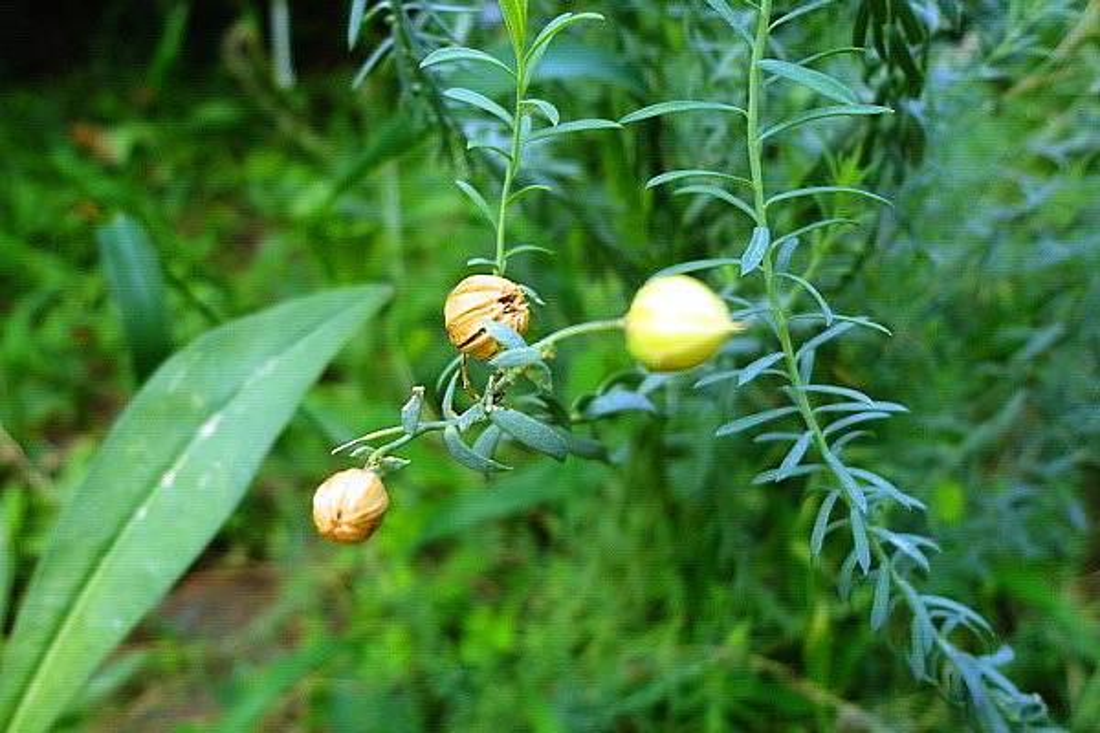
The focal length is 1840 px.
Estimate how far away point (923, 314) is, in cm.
23.9
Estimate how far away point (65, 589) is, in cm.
24.2
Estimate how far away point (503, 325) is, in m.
0.155
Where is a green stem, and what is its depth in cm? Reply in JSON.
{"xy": [510, 164], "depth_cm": 16.3}
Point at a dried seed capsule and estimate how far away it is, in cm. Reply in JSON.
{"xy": [677, 323], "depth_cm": 14.4}
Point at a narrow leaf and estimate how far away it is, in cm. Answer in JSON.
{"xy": [677, 109], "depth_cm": 16.0}
